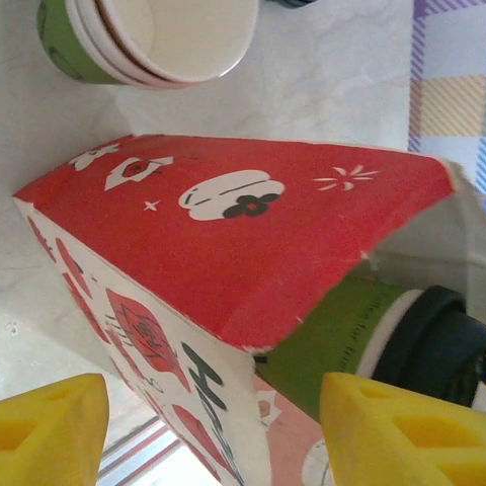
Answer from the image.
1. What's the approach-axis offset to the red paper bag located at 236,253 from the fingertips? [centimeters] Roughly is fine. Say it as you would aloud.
Four centimetres
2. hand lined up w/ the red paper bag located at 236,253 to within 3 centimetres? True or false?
True
